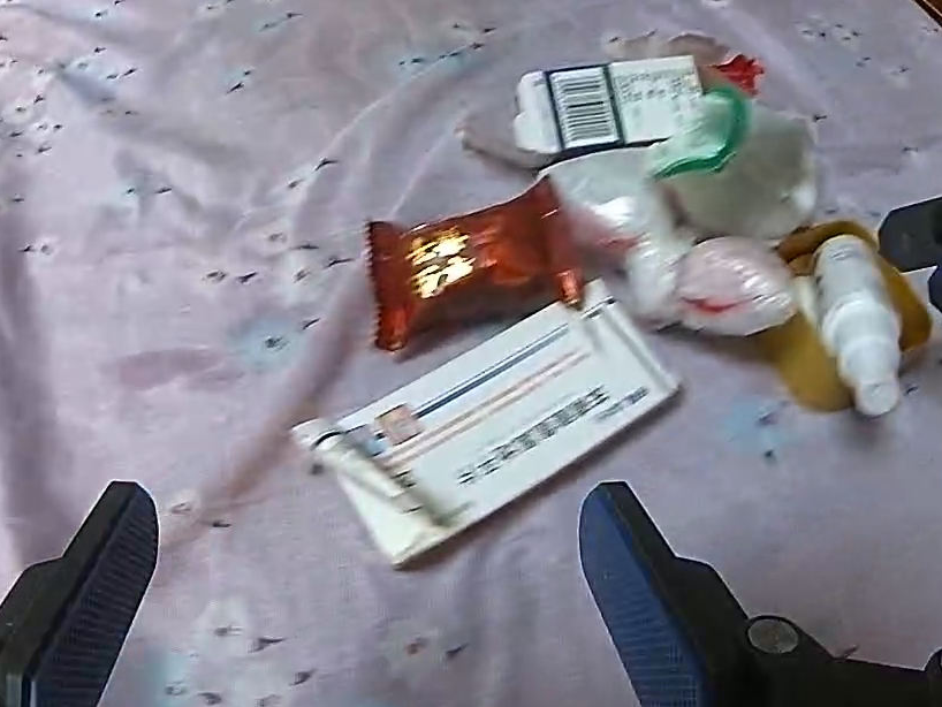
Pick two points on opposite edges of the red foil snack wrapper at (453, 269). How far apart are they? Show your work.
Real size ~ 7.1 cm
Endpoints: (374, 289), (572, 240)
Size in pixels = sqrt((572 - 374)**2 + (289 - 240)**2) = 204 px
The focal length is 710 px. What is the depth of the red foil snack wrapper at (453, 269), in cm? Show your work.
Distance from the camera = focal length * real size / size in pixels = 710 * 7.1 / 204 = 24.7 cm
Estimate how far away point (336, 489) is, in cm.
21.7
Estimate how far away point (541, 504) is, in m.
0.211
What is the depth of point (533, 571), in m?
0.199
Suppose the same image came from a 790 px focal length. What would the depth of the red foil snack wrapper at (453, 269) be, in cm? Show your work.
Distance from the camera = focal length * real size / size in pixels = 790 * 7.1 / 204 = 27.5 cm
